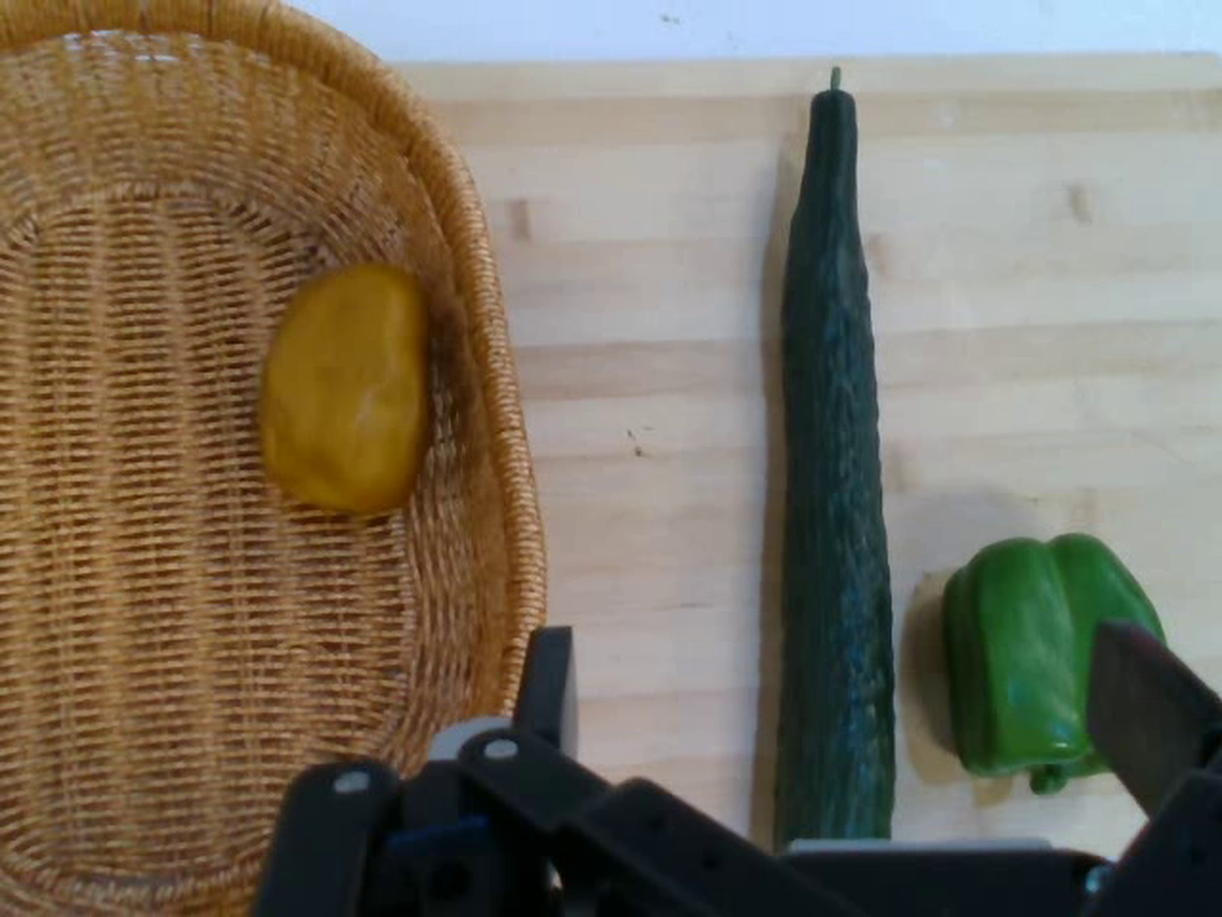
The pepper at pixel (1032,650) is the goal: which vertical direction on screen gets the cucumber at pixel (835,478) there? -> down
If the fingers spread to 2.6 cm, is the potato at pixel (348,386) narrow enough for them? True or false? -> false
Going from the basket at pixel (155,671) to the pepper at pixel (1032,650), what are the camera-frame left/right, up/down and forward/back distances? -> right by 30.2 cm; up by 1.0 cm; back by 1.8 cm
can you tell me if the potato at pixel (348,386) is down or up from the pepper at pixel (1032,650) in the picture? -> up
